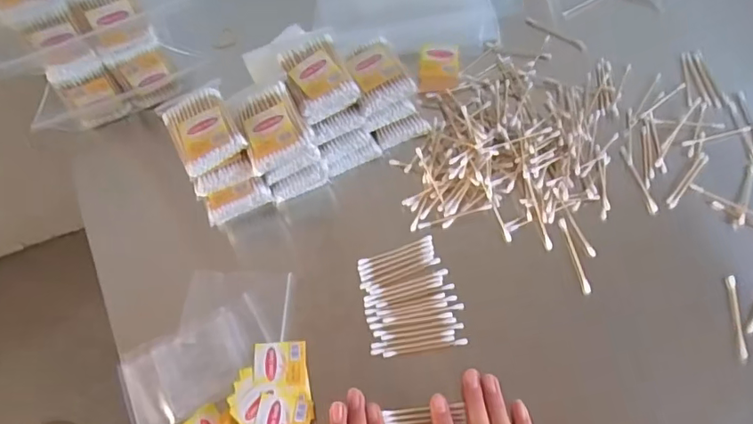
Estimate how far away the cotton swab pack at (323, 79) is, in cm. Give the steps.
Endpoints: (301, 41), (336, 113)
Actual span ~ 7.6 cm
Apparent span = sqrt((336 - 301)**2 + (113 - 41)**2) = 80 px
Focal length ~ 550 px
Distance = focal length * actual span / apparent span = 550 * 7.6 / 80 = 52.2 cm
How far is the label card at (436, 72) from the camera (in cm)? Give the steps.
Endpoints: (439, 46), (439, 92)
Actual span ~ 5.0 cm
Apparent span = 92 - 46 = 46 px
Distance = focal length * actual span / apparent span = 550 * 5.0 / 46 = 59.8 cm
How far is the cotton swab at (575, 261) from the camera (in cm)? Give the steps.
Endpoints: (561, 218), (588, 294)
Actual span ~ 7.4 cm
Apparent span = sqrt((588 - 561)**2 + (294 - 218)**2) = 81 px
Distance = focal length * actual span / apparent span = 550 * 7.4 / 81 = 50.2 cm
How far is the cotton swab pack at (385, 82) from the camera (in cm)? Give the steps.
Endpoints: (361, 45), (389, 104)
Actual span ~ 6.4 cm
Apparent span = sqrt((389 - 361)**2 + (104 - 45)**2) = 65 px
Distance = focal length * actual span / apparent span = 550 * 6.4 / 65 = 54.2 cm
